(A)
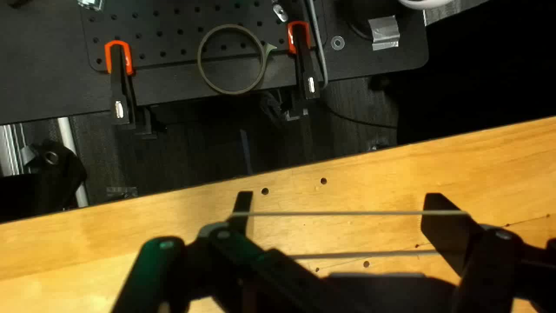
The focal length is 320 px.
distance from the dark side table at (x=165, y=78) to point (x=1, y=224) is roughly 25 centimeters
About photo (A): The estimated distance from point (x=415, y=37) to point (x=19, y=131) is 107 centimeters.
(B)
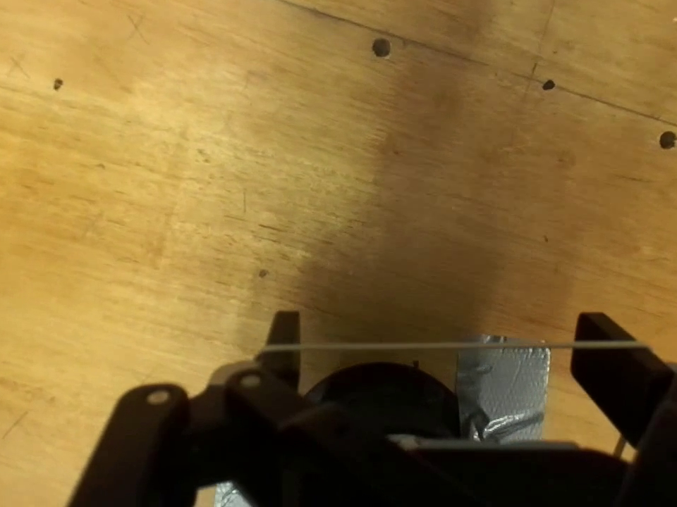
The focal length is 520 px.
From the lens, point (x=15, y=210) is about 27 centimeters away.
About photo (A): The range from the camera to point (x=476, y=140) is 45 centimeters.
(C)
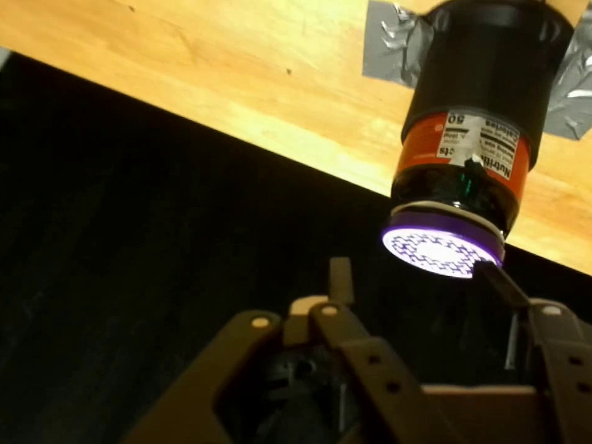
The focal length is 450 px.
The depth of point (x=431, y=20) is 28 centimeters.
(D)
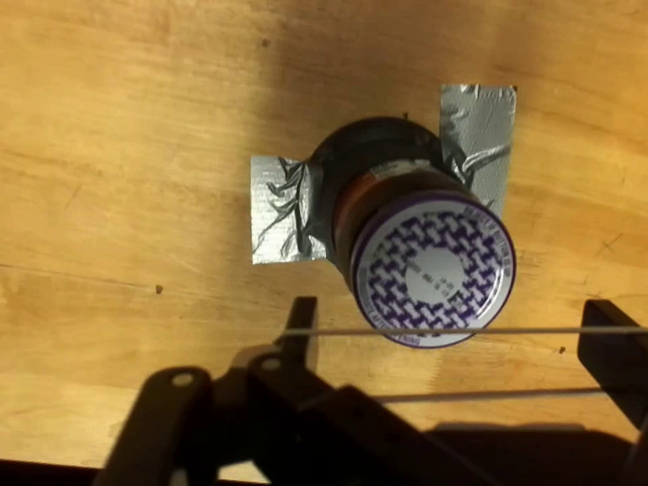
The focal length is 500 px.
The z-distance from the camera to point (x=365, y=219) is 19 centimeters.
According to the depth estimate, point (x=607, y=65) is 30 centimeters from the camera.
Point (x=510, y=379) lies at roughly 37 centimeters from the camera.
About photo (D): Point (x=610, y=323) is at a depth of 14 centimeters.
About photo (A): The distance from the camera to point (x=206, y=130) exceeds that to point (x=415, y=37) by 69 centimeters.
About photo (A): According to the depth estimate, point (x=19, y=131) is 94 centimeters from the camera.
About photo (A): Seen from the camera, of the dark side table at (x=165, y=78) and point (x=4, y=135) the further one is point (x=4, y=135).
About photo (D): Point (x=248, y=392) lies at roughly 11 centimeters from the camera.
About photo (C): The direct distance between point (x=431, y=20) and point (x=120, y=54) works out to 32 centimeters.
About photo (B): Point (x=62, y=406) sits 27 centimeters from the camera.
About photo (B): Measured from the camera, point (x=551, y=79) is 27 centimeters away.
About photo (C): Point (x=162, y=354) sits 83 centimeters from the camera.
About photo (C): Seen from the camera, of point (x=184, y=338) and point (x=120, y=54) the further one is point (x=184, y=338).
